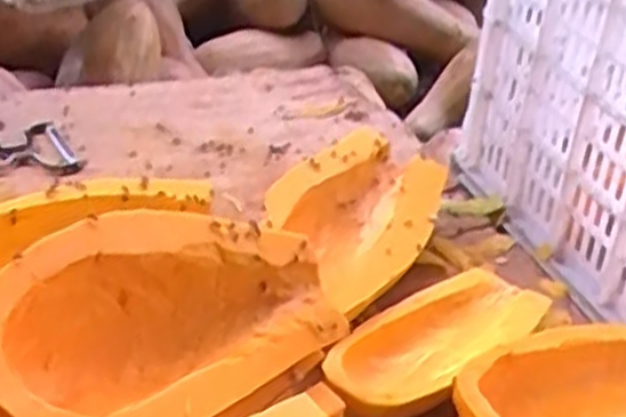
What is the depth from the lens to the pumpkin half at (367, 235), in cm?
80.0
